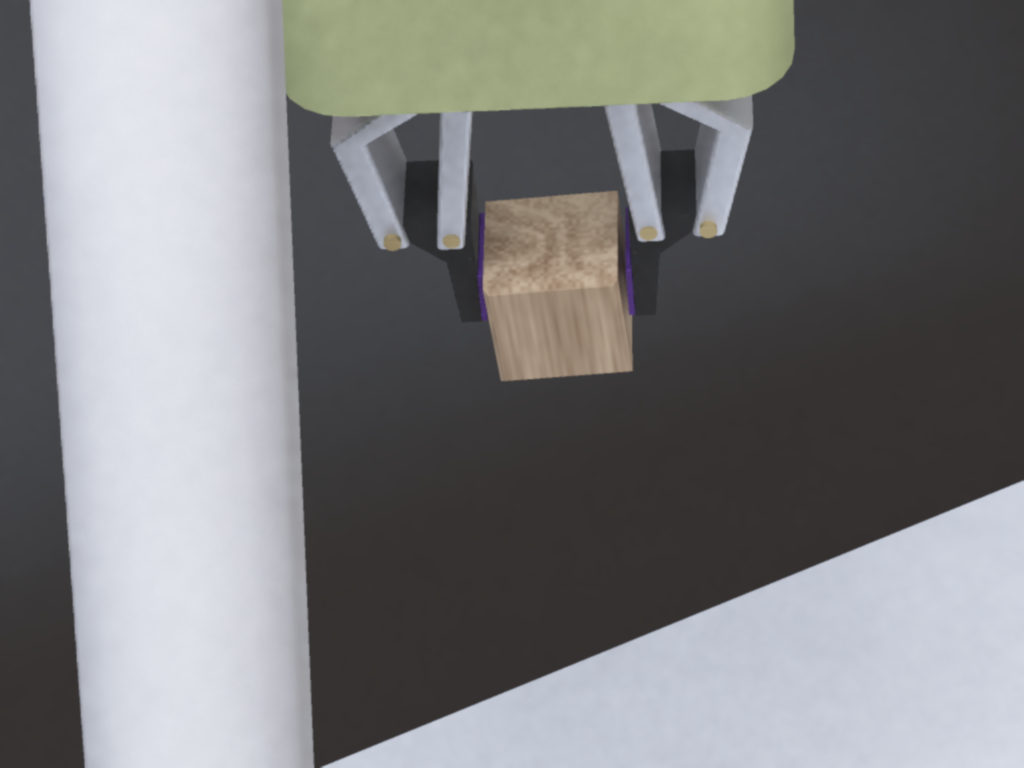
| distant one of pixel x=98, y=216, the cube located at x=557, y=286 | the cube located at x=557, y=286 |
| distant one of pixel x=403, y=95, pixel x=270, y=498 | pixel x=403, y=95 |
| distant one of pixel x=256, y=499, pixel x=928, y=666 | pixel x=928, y=666 |
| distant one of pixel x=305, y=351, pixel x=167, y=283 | pixel x=305, y=351 |
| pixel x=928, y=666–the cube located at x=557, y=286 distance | 35.6 centimeters |
